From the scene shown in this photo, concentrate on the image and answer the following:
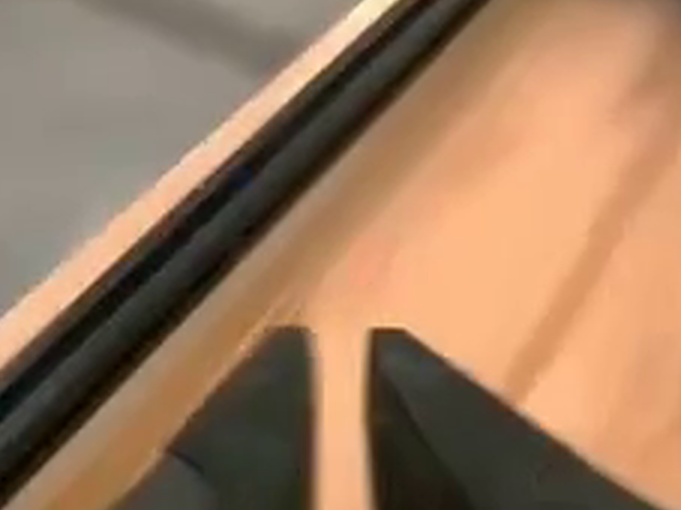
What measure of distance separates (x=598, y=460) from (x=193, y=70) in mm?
1527

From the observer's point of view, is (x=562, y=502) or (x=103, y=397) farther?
(x=103, y=397)

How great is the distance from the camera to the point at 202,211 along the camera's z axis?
0.961ft

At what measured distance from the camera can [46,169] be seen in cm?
153.0

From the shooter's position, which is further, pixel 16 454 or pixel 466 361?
pixel 466 361

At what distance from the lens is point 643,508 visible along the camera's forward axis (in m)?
0.069

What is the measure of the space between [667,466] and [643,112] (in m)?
0.141

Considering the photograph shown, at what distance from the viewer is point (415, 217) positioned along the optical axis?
1.030 feet

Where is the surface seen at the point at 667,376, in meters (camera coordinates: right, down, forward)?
(0.090, 0.033, 0.279)

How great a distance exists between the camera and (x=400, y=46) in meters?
0.345

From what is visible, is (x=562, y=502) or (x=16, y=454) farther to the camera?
(x=16, y=454)

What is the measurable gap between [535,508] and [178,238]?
0.747 ft

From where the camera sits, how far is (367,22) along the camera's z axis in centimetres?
35.1

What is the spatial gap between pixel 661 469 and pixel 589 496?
20.6cm

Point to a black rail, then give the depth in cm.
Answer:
(190,232), 28.9 cm

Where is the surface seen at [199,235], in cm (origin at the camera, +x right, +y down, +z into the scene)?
(-4.3, -0.6, 29.1)

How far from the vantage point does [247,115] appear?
32.2cm

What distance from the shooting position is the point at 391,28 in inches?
13.71
